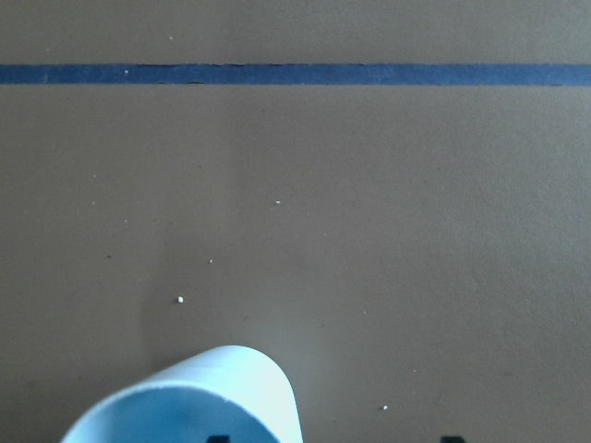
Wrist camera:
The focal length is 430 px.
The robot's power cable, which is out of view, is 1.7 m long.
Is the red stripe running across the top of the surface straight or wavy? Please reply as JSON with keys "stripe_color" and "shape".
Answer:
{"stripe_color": "blue, not red", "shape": "straight"}
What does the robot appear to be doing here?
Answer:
Reaching toward a white cup-like object
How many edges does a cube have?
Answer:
12 edges
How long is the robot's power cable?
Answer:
1.7 m
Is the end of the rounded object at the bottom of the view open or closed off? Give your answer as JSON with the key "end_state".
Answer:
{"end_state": "open"}
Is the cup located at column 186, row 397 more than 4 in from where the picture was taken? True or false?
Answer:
True.
